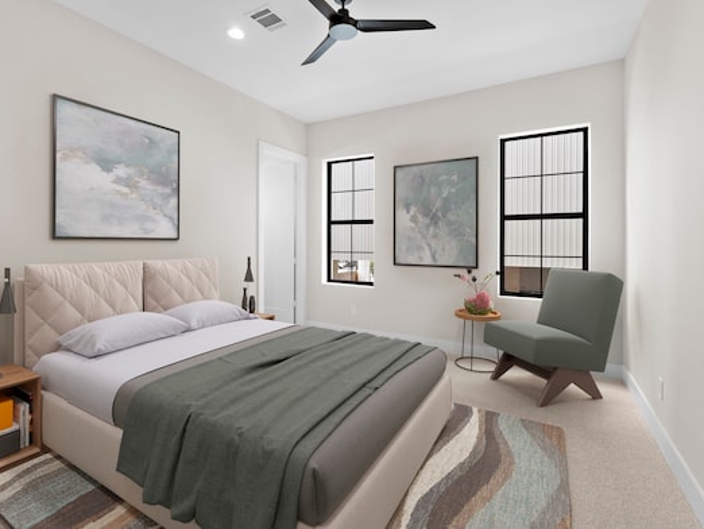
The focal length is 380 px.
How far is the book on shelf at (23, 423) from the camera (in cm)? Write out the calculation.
Edges: (18, 389), (21, 449)
True size ≈ 34.0 cm
Size in pixels = sqrt((21 - 18)^2 + (449 - 389)^2) = 60 px
Distance = focal length * true size / size in pixels = 380 * 34.0 / 60 = 215.3 cm
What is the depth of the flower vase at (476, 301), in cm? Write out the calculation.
Edges: (463, 303), (491, 303)
True size ≈ 27.8 cm
Size in pixels = 491 - 463 = 28 px
Distance = focal length * true size / size in pixels = 380 * 27.8 / 28 = 377.3 cm
